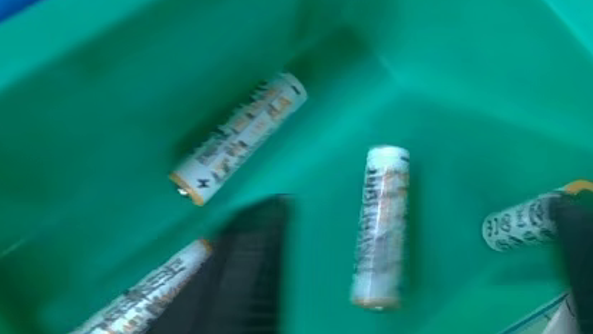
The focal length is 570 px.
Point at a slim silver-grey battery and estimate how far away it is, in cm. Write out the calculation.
Position in the image: (384, 210)
Opposite edges: (375, 309), (389, 146)
Apparent span = sqrt((389 - 375)^2 + (309 - 146)^2) = 164 px
Real span ≈ 5.2 cm
Distance = focal length * real span / apparent span = 570 * 5.2 / 164 = 18.1 cm
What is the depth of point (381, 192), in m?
0.184
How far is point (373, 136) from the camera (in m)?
0.202
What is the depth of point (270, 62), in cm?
18.6
